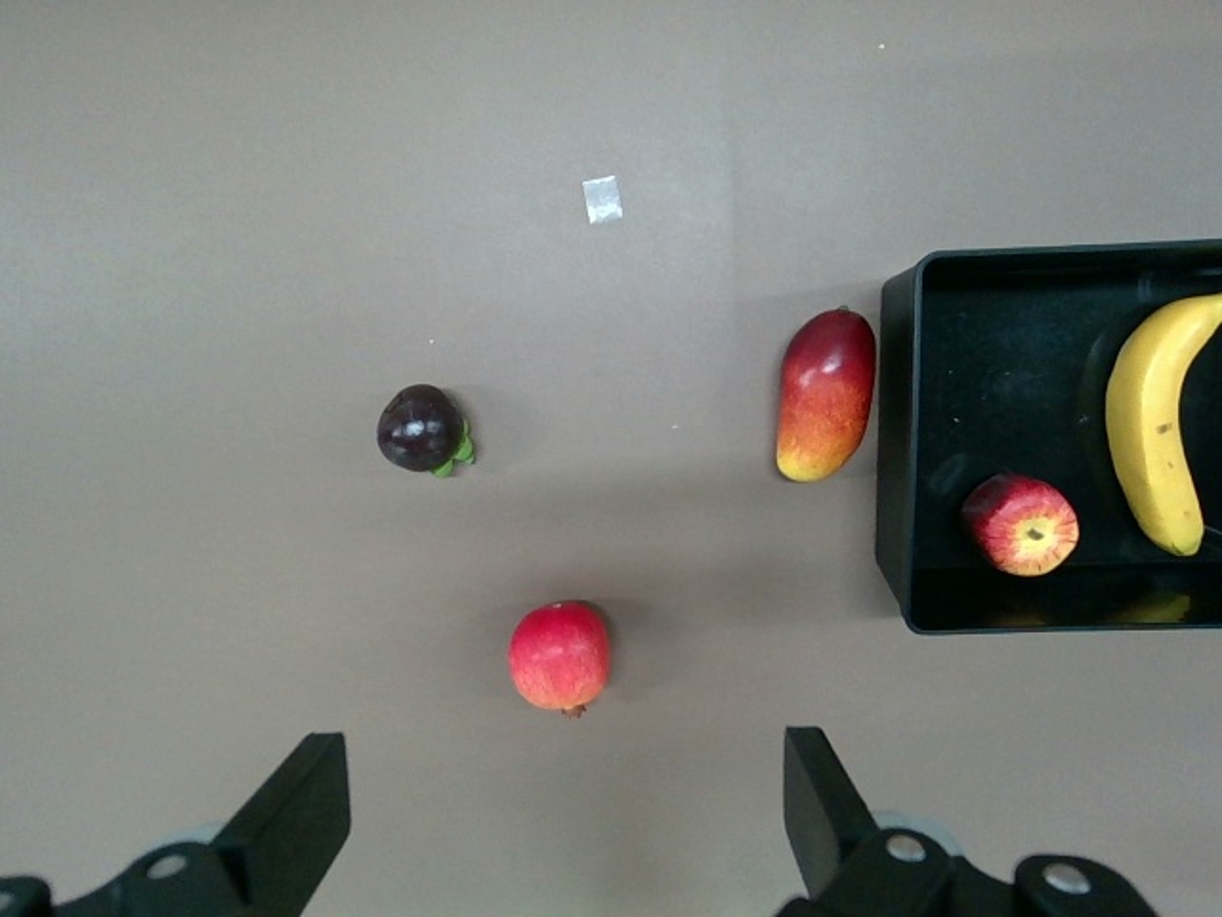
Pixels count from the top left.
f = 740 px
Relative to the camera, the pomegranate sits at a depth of 0.53 m.
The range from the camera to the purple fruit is 0.51 m.
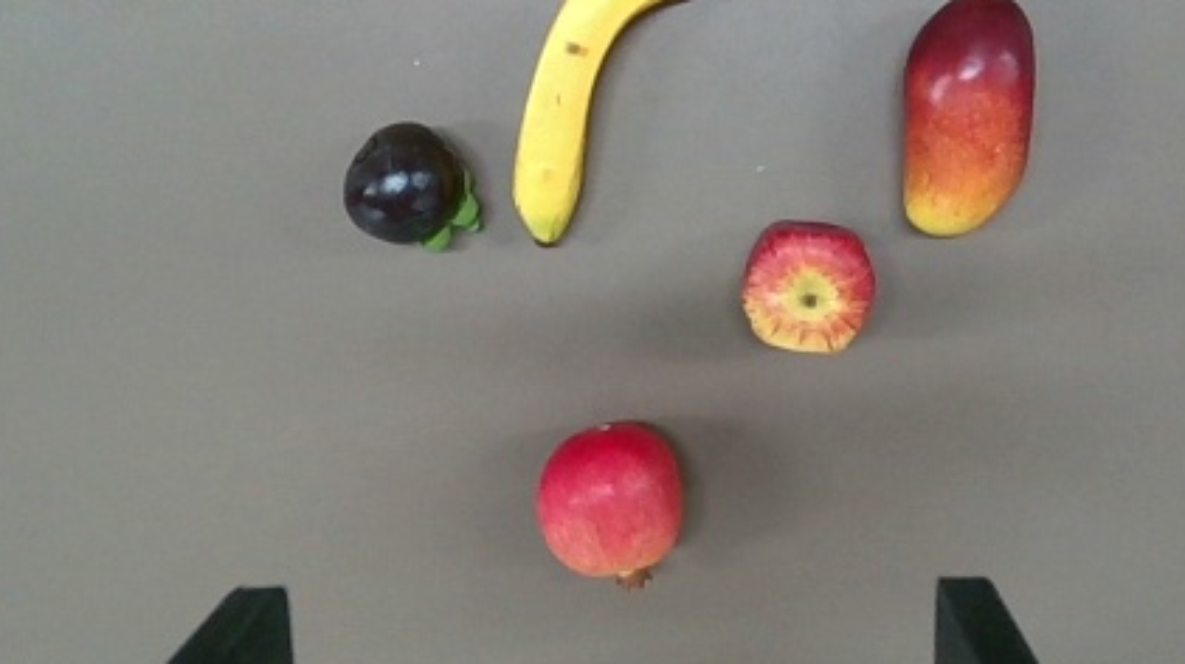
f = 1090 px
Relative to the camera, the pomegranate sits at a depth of 0.55 m.
